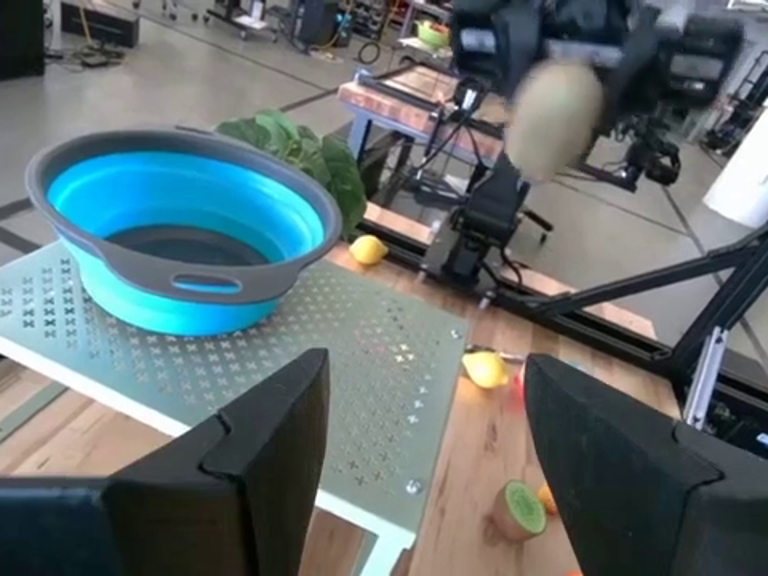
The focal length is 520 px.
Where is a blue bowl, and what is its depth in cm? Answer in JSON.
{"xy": [192, 223], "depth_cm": 43.0}
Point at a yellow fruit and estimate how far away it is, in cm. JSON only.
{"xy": [370, 248], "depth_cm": 77.9}
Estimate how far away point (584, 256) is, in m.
3.064
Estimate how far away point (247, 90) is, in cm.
398.4
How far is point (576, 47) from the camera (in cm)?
33.1
